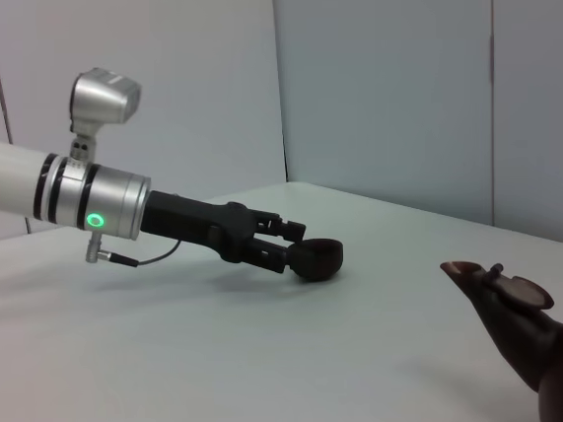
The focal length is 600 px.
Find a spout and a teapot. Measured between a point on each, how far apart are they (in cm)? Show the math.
Spout: pixel (524, 333), depth ≈ 26.5 cm
Teapot: pixel (547, 351), depth ≈ 25.7 cm
Gap across the image ≈ 0.9 cm
Depth gap = 26.5 - 25.7 = 0.8 cm
Distance = √(gap across the image² + depth gap²) = √(0.9² + 0.8²) = 1.2 cm
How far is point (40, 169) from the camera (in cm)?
46.6
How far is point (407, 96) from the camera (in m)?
0.739
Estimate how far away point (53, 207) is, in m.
0.468
